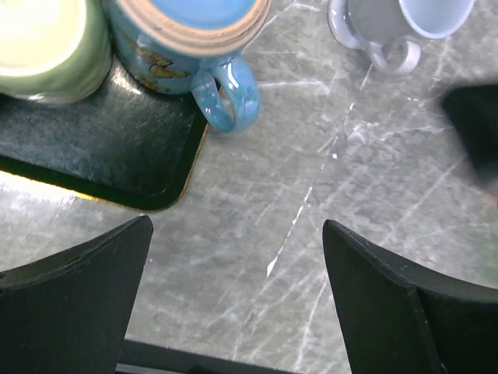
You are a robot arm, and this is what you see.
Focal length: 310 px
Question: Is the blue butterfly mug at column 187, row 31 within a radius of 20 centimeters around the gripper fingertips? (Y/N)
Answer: Y

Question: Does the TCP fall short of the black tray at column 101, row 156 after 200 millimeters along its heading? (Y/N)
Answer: N

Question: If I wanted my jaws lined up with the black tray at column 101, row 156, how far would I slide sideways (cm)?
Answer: Best guess: 11.5 centimeters left.

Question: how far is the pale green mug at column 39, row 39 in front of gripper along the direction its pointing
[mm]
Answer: Close to 66 millimeters.

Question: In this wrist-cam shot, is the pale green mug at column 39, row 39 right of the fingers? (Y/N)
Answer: N

